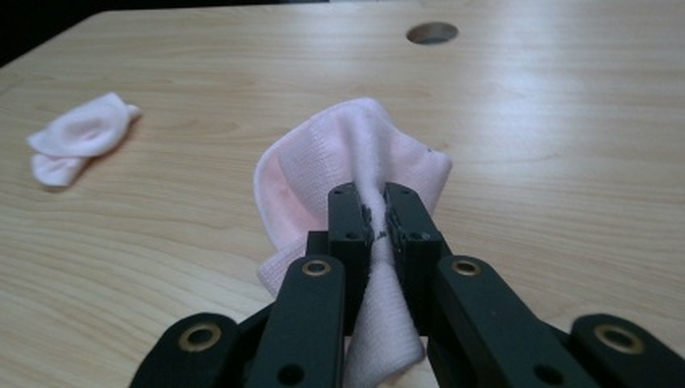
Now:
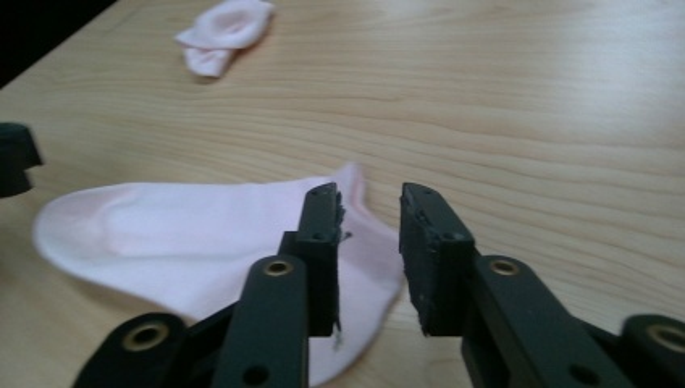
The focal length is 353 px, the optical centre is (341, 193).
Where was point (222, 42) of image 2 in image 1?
[73, 151]
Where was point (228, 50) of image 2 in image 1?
[80, 159]
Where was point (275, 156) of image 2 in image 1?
[99, 286]
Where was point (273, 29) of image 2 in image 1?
[136, 133]
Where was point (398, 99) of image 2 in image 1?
[225, 226]
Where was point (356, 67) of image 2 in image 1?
[198, 185]
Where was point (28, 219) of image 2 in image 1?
out of view
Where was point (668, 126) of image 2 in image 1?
hidden
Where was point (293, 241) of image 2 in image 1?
on the gripper
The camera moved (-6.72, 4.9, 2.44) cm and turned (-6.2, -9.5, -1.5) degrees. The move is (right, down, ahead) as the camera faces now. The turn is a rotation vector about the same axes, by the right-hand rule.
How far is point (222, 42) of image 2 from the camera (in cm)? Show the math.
In image 1: (73, 151)
Lens distortion: small
Corrected for the turn = (73, 151) rotated by (6.2, 9.5, 1.5) degrees = (153, 112)
Parallax in y = 112 − 42 = 70 px
Pixels from centre = 112 − 193 = -81 px
Depth = (focal length × move down − pixels from centre × move ahead) / parallax = (353 × 4.9 − (-81) × 2.44) / 70 = (1729.7 − (-197.64)) / 70 = 1927.34 / 70 = 27.5 cm
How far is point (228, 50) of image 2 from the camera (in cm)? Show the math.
In image 1: (80, 159)
Lens distortion: small
Corrected for the turn = (80, 159) rotated by (6.2, 9.5, 1.5) degrees = (159, 120)
Parallax in y = 120 − 50 = 70 px
Pixels from centre = 120 − 193 = -73 px
Depth = (focal length × move down − pixels from centre × move ahead) / parallax = (353 × 4.9 − (-73) × 2.44) / 70 = (1729.7 − (-178.12)) / 70 = 1907.82 / 70 = 27.3 cm
